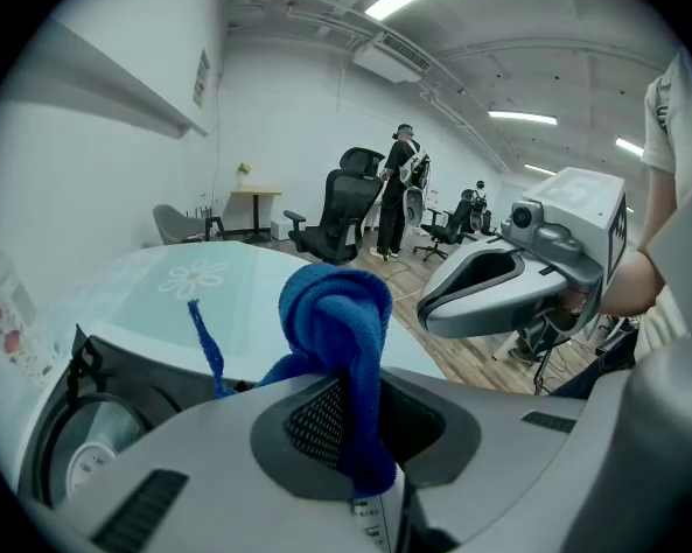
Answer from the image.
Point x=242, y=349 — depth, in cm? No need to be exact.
21
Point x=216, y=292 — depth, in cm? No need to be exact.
29
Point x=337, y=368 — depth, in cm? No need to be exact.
9
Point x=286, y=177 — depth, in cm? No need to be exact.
230
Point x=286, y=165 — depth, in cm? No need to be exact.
221
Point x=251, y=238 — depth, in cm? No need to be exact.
231
